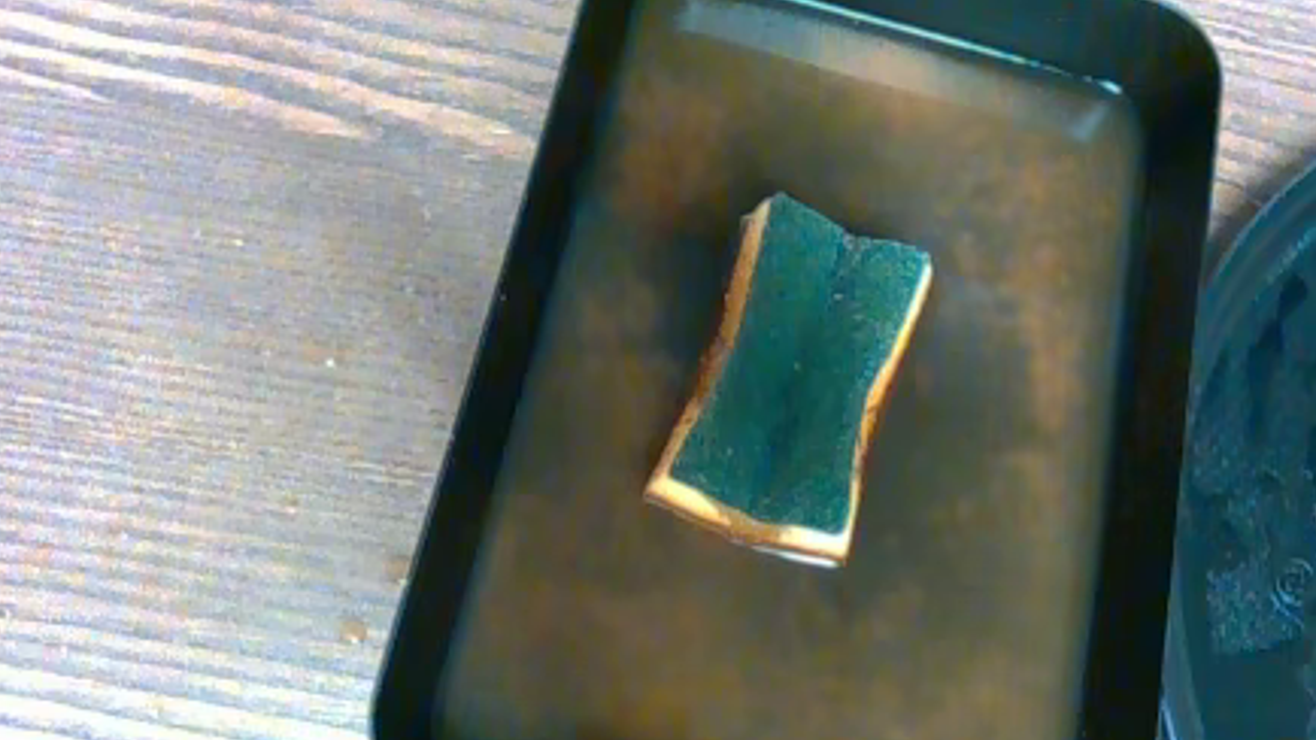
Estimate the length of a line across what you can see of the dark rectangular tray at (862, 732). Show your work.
Physical size ≈ 19.0 cm
Edges: (480, 346), (1174, 479)
Size in pixels = √((1174 − 480)² + (479 − 346)²) = 707 px
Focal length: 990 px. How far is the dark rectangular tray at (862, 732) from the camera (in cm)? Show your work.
Distance = focal length × physical size / size in pixels = 990 × 19.0 / 707 = 26.6 cm
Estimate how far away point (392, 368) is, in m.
0.279
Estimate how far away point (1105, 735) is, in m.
0.271
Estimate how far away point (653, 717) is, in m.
0.265
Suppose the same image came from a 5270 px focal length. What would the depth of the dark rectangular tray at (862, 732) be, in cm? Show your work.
Distance = focal length × physical size / size in pixels = 5270 × 19.0 / 707 = 141.6 cm
